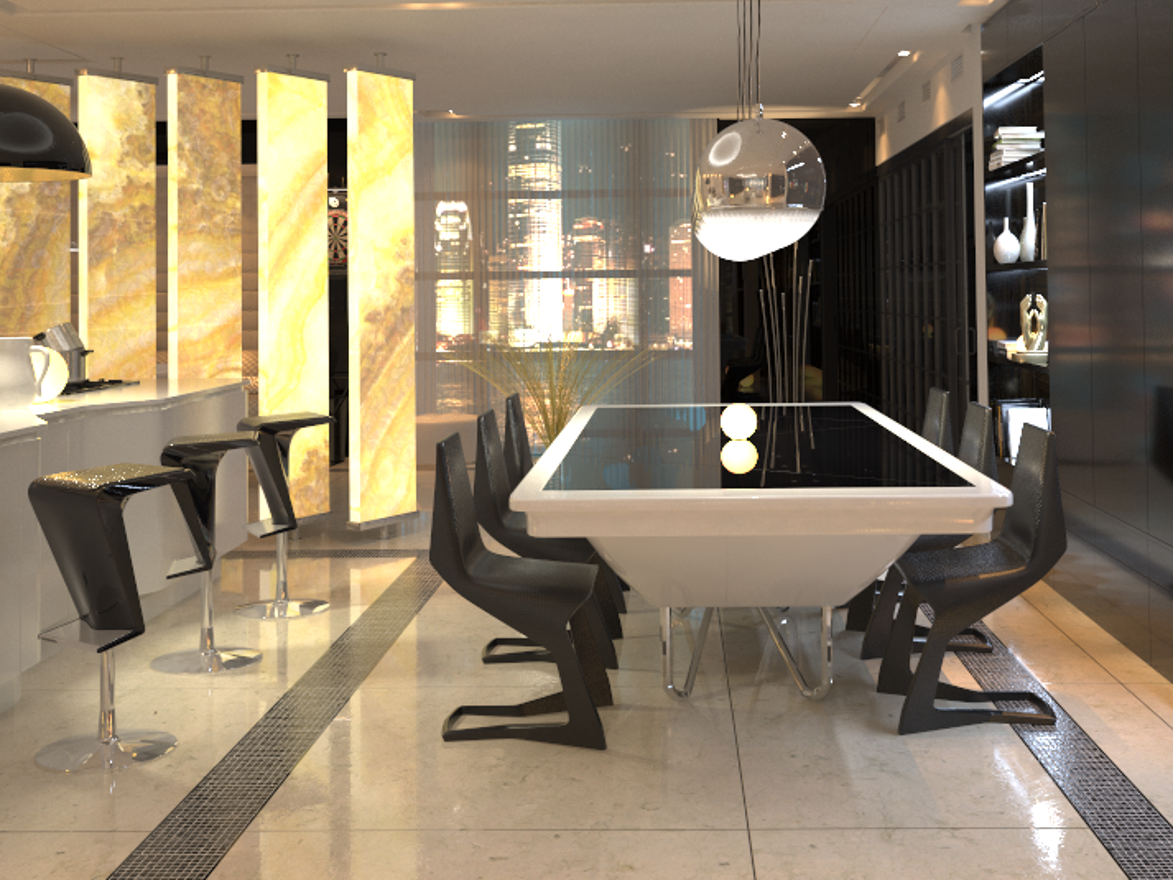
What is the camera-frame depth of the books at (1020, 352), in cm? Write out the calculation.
Edge pixels: (995, 346), (1047, 353)
Real size across the line of sight: about 25.8 cm
Apparent size = sqrt((1047 - 995)^2 + (353 - 346)^2) = 52 px
Focal length: about 1460 px
Distance = focal length * real size / apparent size = 1460 * 25.8 / 52 = 724.4 cm
